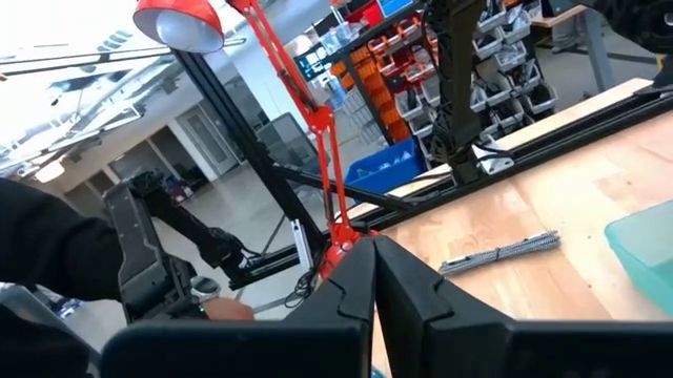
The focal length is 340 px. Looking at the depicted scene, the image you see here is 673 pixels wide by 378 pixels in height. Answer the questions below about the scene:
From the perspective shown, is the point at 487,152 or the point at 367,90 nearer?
the point at 487,152

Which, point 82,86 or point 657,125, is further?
point 82,86

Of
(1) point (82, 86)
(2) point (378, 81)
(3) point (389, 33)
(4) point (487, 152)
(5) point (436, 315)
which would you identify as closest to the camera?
(5) point (436, 315)

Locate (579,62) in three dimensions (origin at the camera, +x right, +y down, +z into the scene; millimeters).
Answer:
(2146, -1136, 2964)

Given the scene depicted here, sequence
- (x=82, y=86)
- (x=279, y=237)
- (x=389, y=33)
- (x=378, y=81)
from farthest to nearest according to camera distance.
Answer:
1. (x=82, y=86)
2. (x=279, y=237)
3. (x=378, y=81)
4. (x=389, y=33)

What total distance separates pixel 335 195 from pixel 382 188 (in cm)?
188.4

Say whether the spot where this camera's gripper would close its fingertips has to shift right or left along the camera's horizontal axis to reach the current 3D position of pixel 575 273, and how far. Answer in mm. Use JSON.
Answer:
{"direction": "right", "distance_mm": 278}

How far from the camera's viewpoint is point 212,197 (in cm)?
507.2

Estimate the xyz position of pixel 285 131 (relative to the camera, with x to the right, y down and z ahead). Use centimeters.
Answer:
(-52.9, -62.2, 355.0)

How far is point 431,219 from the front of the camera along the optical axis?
0.677 meters

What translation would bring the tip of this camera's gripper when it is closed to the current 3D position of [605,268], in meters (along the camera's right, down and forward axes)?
(0.302, 0.071, 0.282)

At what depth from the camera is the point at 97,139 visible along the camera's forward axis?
16.075ft

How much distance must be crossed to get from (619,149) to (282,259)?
70.8cm

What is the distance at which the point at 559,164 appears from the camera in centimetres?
60.4

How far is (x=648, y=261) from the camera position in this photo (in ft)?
0.981

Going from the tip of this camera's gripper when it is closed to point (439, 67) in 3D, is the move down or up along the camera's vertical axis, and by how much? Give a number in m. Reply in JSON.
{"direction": "up", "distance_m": 0.211}

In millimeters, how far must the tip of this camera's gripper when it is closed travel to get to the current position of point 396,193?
741

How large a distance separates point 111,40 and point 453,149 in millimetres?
4502

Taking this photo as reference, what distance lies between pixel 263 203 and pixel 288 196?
342.5cm

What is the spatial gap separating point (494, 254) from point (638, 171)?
242 millimetres

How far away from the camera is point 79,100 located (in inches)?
183.77

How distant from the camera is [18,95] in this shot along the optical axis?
3915 mm

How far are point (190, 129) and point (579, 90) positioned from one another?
4709 mm

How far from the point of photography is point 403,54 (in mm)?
2363

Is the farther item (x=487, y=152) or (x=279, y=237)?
(x=279, y=237)

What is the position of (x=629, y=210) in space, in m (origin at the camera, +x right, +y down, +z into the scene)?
(0.383, 0.025, 0.440)

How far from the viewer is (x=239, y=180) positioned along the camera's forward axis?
5.115 metres
